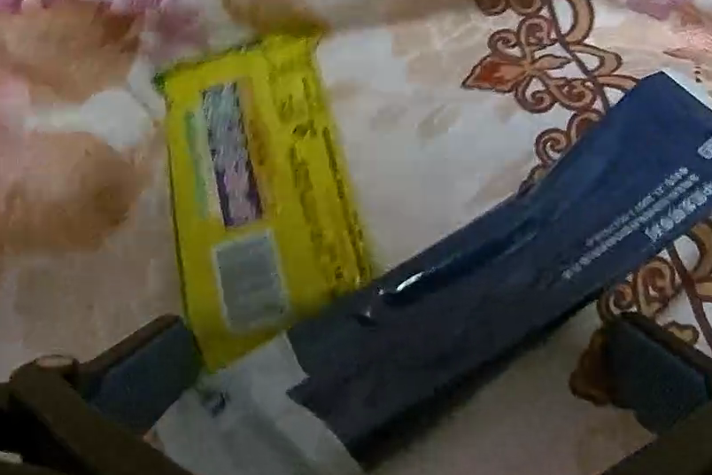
1. If the camera pans left, does the blue packet near (534,233) leave the frame later or earlier than whatever is at the centre right now?
A. later B. earlier
B
2. If the camera were level and pointing due north, would the blue packet near (534,233) be toward the east or west?
A. west B. east
B
